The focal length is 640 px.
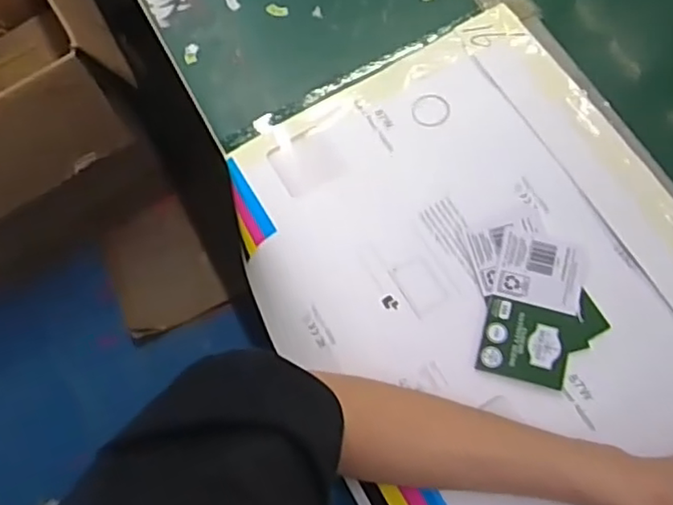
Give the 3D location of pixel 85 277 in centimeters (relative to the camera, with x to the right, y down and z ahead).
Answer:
(-53.3, 5.2, 136.8)

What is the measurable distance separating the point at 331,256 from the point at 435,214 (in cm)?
10.0

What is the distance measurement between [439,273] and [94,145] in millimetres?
758

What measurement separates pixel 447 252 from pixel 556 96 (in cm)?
19.0

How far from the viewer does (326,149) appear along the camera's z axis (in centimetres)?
59.5

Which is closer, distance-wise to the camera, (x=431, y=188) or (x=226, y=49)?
(x=431, y=188)

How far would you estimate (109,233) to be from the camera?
1.37 m

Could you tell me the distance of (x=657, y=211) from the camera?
53.9cm

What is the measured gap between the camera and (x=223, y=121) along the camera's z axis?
2.059 feet

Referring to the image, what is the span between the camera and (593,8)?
1.16 m

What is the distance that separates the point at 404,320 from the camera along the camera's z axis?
1.752ft

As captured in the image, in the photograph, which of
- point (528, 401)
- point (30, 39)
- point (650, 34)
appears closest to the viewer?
point (528, 401)

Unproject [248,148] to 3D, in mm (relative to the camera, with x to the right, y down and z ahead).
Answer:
(-83, -98, 603)

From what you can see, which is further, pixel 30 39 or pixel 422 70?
pixel 30 39

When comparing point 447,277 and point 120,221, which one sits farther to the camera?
point 120,221

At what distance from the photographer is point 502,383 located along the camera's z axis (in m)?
0.51

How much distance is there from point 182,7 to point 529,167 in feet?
1.28

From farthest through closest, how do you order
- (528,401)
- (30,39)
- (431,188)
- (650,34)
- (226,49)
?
(30,39)
(650,34)
(226,49)
(431,188)
(528,401)

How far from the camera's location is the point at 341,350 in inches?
20.94

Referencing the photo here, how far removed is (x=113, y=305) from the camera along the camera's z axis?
1360 millimetres

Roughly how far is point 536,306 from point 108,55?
33.42 inches

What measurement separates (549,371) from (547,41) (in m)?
0.33

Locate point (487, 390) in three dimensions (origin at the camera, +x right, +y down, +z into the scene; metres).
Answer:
(0.121, 0.111, 0.509)
